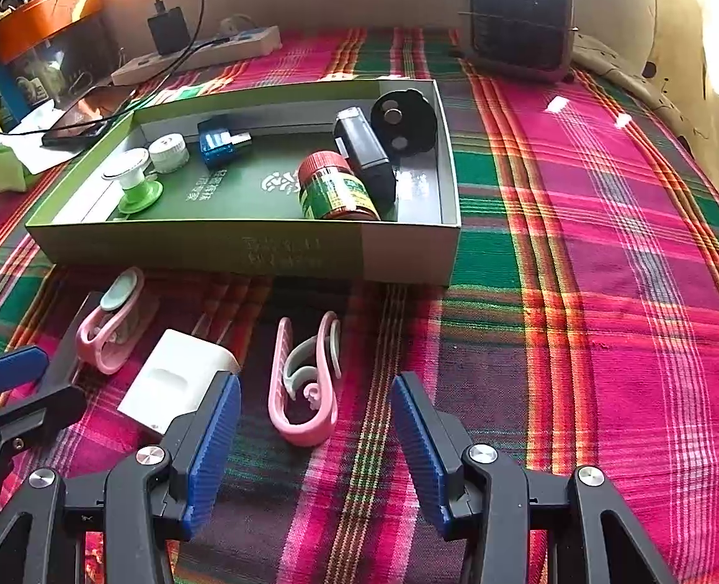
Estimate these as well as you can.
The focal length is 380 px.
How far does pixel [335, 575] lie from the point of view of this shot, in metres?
0.097

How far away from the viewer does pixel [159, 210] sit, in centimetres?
21.1

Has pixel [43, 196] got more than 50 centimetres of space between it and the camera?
Nope

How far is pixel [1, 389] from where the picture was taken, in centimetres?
11.8

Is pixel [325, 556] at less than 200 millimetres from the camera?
Yep

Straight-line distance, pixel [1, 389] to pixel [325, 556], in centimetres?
16.6

